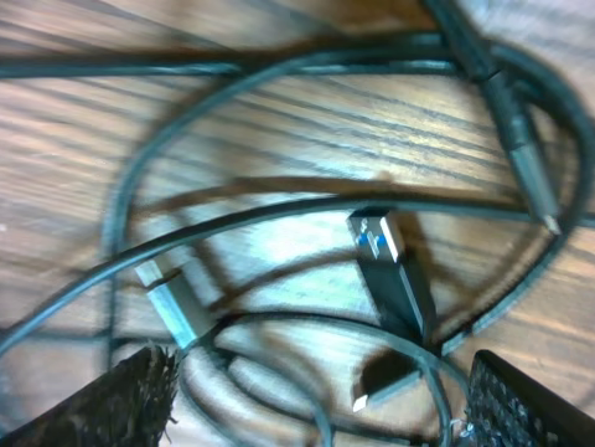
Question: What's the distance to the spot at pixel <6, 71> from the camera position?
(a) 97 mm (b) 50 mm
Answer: a

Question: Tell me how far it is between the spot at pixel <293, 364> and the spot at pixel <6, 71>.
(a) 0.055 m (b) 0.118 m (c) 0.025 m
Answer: b

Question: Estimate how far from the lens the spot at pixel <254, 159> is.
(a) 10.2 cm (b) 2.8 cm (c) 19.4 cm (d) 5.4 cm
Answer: a

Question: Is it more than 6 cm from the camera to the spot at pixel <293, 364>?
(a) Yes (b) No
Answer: a

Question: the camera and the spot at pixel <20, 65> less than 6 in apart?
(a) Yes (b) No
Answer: a

